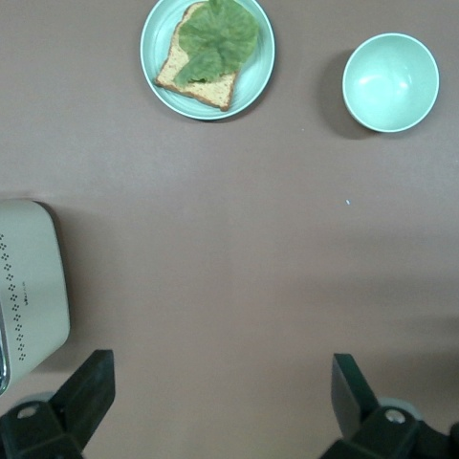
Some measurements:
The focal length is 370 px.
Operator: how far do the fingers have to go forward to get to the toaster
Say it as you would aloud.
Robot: Two hundred ninety millimetres.
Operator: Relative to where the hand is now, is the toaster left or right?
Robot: Left.
